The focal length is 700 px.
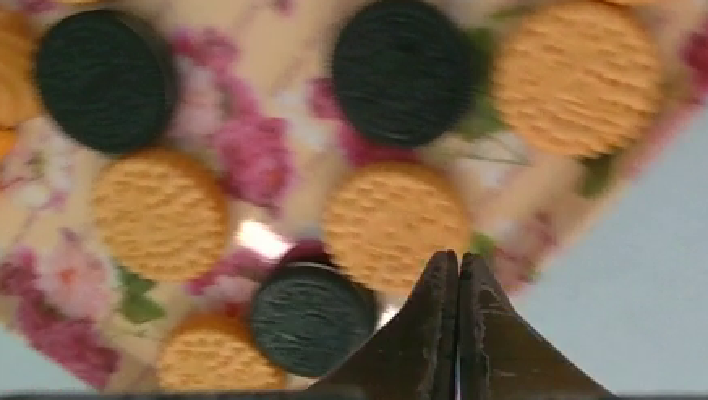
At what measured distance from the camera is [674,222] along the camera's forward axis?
21.8cm

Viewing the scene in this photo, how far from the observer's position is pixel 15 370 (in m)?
0.32

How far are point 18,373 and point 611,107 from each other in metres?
0.26

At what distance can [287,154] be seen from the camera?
9.41 inches

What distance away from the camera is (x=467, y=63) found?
0.20 m

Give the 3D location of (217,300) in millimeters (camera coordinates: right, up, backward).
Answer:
(-49, -37, -270)

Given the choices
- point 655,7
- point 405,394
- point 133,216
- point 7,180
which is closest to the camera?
point 405,394

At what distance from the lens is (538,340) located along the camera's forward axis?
9.4 cm

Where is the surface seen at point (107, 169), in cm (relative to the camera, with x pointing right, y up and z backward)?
(-8.0, 1.0, -24.6)

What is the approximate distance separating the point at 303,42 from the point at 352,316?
93 mm

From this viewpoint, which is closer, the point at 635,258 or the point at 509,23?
the point at 509,23

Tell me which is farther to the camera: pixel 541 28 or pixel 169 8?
pixel 169 8

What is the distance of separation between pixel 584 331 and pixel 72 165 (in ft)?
0.63

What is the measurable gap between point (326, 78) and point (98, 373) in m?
0.15

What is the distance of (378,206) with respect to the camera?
22.7 cm

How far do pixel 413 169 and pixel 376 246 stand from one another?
0.097 ft

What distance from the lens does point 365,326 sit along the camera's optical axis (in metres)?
0.24

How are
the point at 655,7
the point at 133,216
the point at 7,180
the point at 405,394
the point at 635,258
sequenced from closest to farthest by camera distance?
the point at 405,394
the point at 655,7
the point at 635,258
the point at 133,216
the point at 7,180

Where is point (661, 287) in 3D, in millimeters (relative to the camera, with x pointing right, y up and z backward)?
(106, -30, -228)

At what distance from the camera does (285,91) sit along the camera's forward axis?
0.756 feet

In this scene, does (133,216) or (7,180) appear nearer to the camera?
(133,216)

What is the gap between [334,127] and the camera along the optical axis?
9.10 inches

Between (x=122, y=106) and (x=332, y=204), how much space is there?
7.3 centimetres
